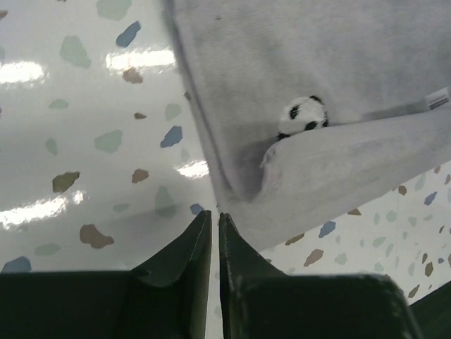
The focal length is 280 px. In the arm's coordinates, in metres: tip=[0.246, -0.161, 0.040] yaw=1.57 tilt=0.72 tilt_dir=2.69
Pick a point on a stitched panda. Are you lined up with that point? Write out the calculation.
Stitched panda: pixel (306, 114)
Where the gripper would land, going straight down: (198, 200)
Gap right in the image ≈ 0.073 m
Gap up in the image ≈ 0.054 m
Image right, in the arm's axes = (cos(yaw), sin(yaw)) = (cos(1.57), sin(1.57)) = (0.001, 1.000)
Image up, in the arm's axes = (-sin(yaw), cos(yaw)) = (-1.000, 0.001)
Move = gap right · image right + gap up · image up = 0.073 · (0.001, 1.000) + 0.054 · (-1.000, 0.001) = (-0.054, 0.073) m
New position = tip + move = (0.246, -0.161) + (-0.054, 0.073) = (0.192, -0.088) m
Distance to move = √((-0.054)² + 0.073²) = 0.091 m
Lined up (within 0.02 m)? 0.091 ≥ 0.02, so no
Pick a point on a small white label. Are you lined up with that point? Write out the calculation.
Small white label: pixel (439, 99)
Where the gripper would land, going straight down: (198, 200)
Gap right in the image ≈ 0.229 m
Gap up in the image ≈ 0.070 m
Image right, in the arm's axes = (cos(yaw), sin(yaw)) = (cos(1.57), sin(1.57)) = (0.001, 1.000)
Image up, in the arm's axes = (-sin(yaw), cos(yaw)) = (-1.000, 0.001)
Move = gap right · image right + gap up · image up = 0.229 · (0.001, 1.000) + 0.070 · (-1.000, 0.001) = (-0.070, 0.229) m
New position = tip + move = (0.246, -0.161) + (-0.070, 0.229) = (0.176, 0.068) m
Distance to move = √((-0.070)² + 0.229²) = 0.239 m
Lined up (within 0.02 m)? 0.239 ≥ 0.02, so no
